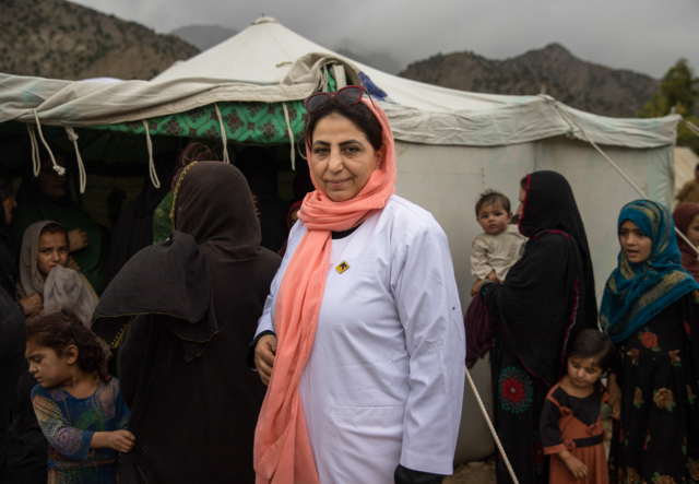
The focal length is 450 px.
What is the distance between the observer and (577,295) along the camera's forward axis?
2316mm

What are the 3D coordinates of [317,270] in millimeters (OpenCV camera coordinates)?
(-93, 82, 1289)

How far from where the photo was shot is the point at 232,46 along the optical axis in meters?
4.59

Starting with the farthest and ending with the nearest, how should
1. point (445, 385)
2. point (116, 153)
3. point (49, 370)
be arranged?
1. point (116, 153)
2. point (49, 370)
3. point (445, 385)

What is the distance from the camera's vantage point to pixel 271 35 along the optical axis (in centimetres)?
461

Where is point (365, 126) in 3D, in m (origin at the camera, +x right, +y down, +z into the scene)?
(0.05, -0.34, 1.31)

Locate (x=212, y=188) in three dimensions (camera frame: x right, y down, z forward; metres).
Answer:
(-0.47, -0.18, 1.53)

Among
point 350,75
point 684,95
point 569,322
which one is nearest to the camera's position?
point 569,322

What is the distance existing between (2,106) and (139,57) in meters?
22.8

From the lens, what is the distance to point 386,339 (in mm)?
1189

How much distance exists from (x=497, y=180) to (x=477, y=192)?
209 millimetres

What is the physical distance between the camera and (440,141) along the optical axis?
3146mm

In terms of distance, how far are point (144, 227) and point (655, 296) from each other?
307cm

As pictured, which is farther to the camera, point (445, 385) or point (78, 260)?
point (78, 260)

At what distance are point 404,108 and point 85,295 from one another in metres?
2.34

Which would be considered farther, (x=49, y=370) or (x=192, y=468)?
(x=49, y=370)

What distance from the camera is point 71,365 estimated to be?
1.91m

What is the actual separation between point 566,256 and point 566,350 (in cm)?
50

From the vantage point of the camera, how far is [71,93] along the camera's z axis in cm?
228

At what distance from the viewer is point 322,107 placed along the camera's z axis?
1.36 metres

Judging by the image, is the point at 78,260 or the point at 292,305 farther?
the point at 78,260

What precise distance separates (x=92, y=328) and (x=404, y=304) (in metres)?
0.92

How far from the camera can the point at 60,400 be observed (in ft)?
6.13
